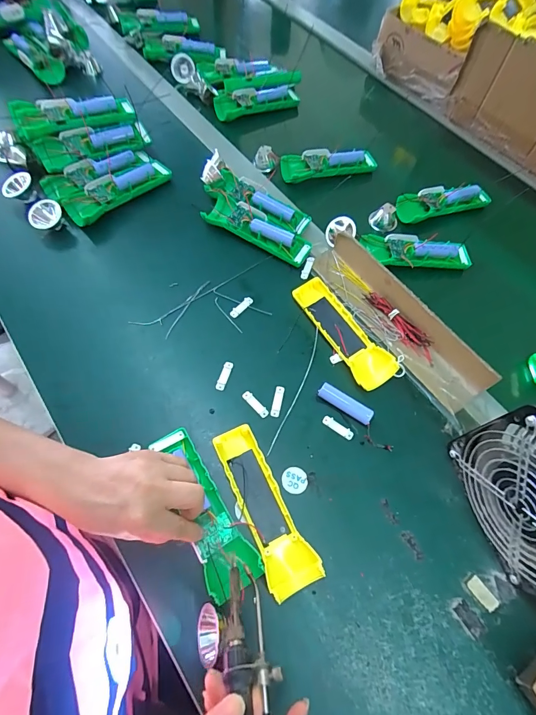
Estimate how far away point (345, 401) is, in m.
0.417
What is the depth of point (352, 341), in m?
0.449
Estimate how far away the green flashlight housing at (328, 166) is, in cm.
61.5
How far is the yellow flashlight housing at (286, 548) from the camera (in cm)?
37.0
